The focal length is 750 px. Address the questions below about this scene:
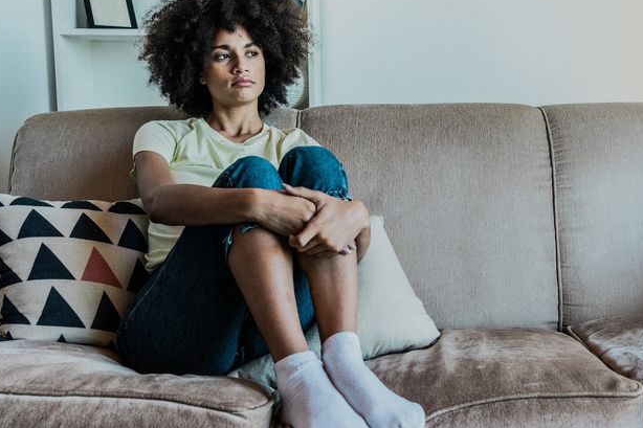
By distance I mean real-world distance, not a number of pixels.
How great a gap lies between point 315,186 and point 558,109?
72 centimetres

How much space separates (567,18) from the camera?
8.25ft

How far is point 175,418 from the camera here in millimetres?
1034

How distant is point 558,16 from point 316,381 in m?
1.89

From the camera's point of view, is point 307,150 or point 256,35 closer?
point 307,150

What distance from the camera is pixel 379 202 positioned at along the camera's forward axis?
161cm

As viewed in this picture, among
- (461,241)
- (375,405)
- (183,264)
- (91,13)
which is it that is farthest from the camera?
(91,13)

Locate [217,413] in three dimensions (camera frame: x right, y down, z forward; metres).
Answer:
(-0.14, 0.27, 1.03)

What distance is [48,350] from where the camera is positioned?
52.4 inches

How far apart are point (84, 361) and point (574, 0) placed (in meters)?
2.03

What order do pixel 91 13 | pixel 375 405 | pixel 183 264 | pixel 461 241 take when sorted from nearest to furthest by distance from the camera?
pixel 375 405 < pixel 183 264 < pixel 461 241 < pixel 91 13

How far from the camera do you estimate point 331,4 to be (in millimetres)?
2572

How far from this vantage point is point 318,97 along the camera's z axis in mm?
2440

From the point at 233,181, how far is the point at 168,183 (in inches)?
8.1

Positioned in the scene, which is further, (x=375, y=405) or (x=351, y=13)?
(x=351, y=13)

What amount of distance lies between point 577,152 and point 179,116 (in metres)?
0.92

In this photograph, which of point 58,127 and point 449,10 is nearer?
point 58,127

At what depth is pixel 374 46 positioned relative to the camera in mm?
2586

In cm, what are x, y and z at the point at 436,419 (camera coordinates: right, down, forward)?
(16, 29, 106)

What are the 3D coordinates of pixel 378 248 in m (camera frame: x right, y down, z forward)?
(0.11, 0.07, 1.46)

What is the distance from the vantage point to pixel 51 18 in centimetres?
244

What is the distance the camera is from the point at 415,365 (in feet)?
4.08

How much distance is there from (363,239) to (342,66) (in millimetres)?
1389
